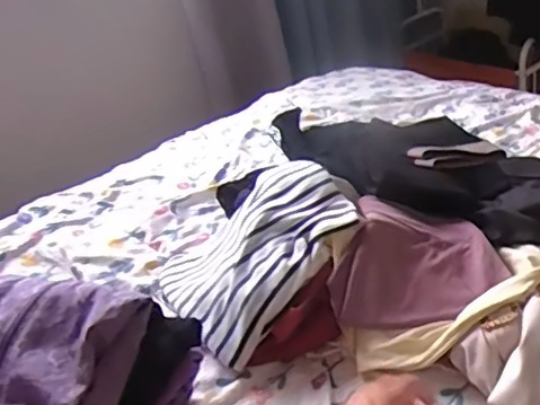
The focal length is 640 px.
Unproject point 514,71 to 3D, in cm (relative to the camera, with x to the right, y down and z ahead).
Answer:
(84.9, -45.5, 209.8)

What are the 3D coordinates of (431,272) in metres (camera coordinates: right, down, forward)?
(0.205, 0.090, 0.799)

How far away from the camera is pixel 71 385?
67.3 cm

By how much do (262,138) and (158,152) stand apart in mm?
256

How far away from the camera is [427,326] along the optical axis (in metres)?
0.744

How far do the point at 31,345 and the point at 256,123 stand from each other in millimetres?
790

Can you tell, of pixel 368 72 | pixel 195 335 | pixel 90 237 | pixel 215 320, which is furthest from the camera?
pixel 368 72

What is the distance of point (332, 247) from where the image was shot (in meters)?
0.809

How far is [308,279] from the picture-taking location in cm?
79.3

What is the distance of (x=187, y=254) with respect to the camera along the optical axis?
1040mm

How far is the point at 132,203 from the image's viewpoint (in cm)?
122.2

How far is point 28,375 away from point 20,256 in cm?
48.3

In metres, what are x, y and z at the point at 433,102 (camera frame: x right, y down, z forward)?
(0.357, -0.219, 1.353)

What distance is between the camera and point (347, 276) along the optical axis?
2.604 feet

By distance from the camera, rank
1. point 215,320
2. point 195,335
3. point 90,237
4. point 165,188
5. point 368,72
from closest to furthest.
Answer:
point 195,335 < point 215,320 < point 90,237 < point 165,188 < point 368,72

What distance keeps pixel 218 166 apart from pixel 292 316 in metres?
0.558

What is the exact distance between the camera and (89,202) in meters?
1.253

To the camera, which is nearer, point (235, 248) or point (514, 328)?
point (514, 328)

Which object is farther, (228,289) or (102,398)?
(228,289)

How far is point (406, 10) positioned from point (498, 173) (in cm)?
171.1

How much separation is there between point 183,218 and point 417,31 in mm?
1706

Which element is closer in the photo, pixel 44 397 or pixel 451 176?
pixel 44 397

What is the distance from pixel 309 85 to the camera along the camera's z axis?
5.325 ft
